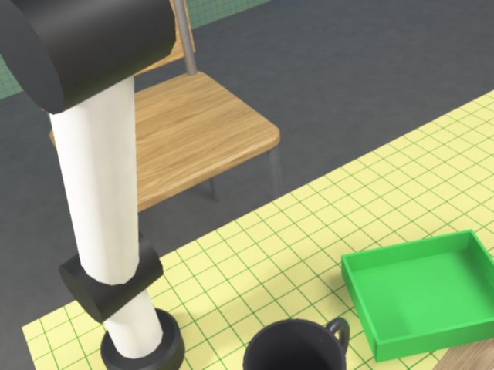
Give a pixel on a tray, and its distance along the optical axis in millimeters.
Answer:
(422, 294), 566 millimeters

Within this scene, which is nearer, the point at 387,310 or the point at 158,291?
the point at 387,310

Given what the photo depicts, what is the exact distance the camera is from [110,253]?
1.297 ft

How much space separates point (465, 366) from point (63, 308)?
16.51 inches

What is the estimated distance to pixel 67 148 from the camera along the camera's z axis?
0.303 metres

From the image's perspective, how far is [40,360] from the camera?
0.562 metres

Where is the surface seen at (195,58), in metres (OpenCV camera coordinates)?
(-0.242, -0.598, 2.581)

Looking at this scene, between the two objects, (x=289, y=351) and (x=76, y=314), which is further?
(x=76, y=314)

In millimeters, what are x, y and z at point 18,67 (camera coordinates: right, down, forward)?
(-107, -55, 256)

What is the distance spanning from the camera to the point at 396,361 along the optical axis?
0.515m

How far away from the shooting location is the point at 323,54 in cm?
246.2

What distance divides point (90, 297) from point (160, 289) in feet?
0.637

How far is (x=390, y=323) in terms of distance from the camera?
0.544m

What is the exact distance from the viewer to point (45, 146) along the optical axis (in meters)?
2.150

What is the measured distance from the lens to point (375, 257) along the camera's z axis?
23.20 inches

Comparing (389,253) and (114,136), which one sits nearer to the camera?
(114,136)

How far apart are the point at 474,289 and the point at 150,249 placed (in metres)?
0.335

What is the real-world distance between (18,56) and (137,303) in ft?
0.899
